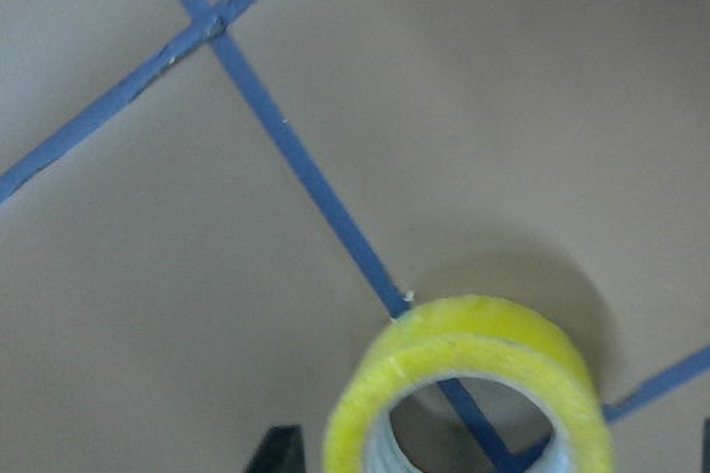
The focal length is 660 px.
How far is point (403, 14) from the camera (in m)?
0.268
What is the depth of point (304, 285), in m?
0.292
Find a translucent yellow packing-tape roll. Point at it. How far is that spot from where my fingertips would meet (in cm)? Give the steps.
Where the fingertips would meet: pixel (499, 435), depth ≈ 16.0 cm
Translucent yellow packing-tape roll: pixel (474, 337), depth ≈ 24.1 cm
Forward = object depth − fingertip depth = 24.1 − 16.0 = 8.1 cm
Right of the fingertips ≈ -0.3 cm
Down from the fingertips ≈ -0.7 cm
Total distance = √(forward² + right² + down²) = √(8.1² + (-0.3)² + (-0.7)²) = 8.1 cm
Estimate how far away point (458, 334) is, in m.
0.242
